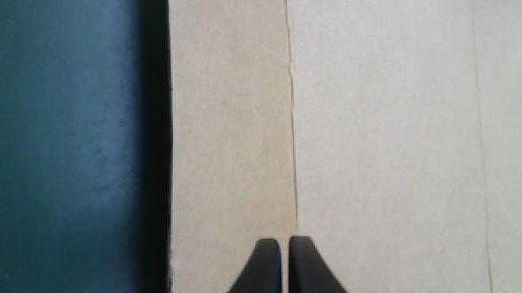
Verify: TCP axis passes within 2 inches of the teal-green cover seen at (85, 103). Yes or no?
no
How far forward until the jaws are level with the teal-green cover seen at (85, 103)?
approx. 12.1 centimeters
